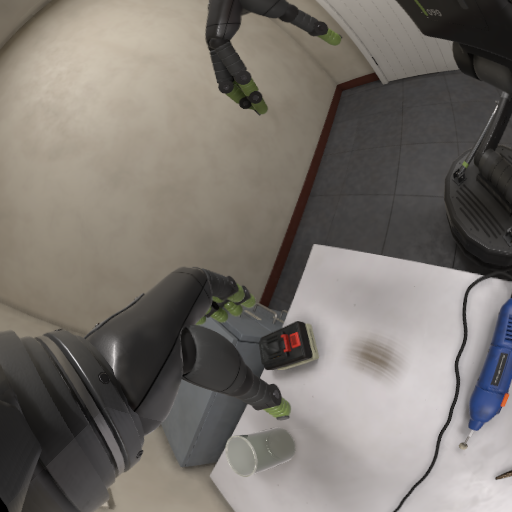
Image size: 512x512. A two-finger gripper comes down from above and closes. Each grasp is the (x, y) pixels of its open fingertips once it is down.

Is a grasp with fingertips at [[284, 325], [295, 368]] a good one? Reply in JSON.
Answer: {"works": true}

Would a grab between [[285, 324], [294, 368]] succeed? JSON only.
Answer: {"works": true}

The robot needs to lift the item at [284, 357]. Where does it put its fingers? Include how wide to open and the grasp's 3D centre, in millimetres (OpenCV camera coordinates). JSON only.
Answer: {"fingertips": [[283, 325], [291, 369]], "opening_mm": 90, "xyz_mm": [60, 174, 399]}

